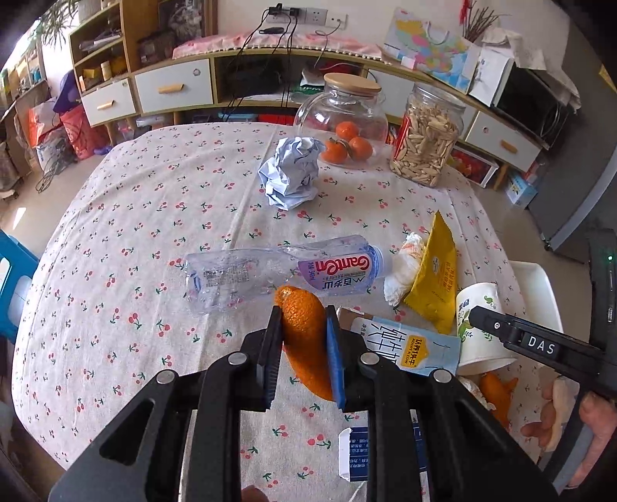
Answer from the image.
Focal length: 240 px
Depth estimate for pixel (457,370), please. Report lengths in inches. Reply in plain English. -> The camera is separated from pixel (457,370) by 6.4 inches.
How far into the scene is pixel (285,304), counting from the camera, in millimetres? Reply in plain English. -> Along the camera's viewing axis, pixel (285,304) is 120 millimetres out.
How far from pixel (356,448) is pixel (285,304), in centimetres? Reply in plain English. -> Between pixel (285,304) and pixel (356,448), the distance is 10.3 centimetres.
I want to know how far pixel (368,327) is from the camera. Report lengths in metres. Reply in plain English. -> The distance from the camera to pixel (368,327) is 0.180 metres.
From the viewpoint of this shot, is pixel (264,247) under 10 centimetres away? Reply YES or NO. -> NO
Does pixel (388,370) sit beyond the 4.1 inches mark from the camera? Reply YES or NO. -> NO
